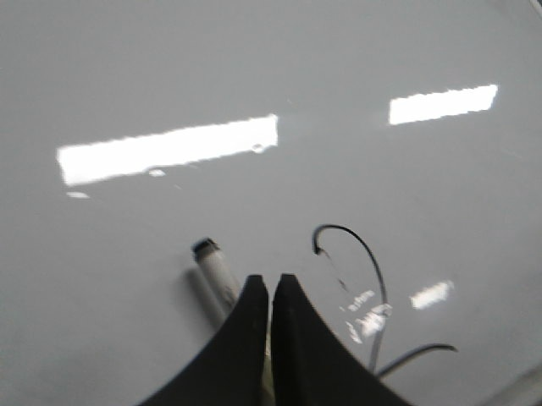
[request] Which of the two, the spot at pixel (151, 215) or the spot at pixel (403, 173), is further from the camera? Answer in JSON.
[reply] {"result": "spot at pixel (403, 173)"}
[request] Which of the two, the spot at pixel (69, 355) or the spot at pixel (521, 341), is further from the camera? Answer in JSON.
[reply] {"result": "spot at pixel (521, 341)"}
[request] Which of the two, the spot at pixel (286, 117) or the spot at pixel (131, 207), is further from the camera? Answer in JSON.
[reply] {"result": "spot at pixel (286, 117)"}
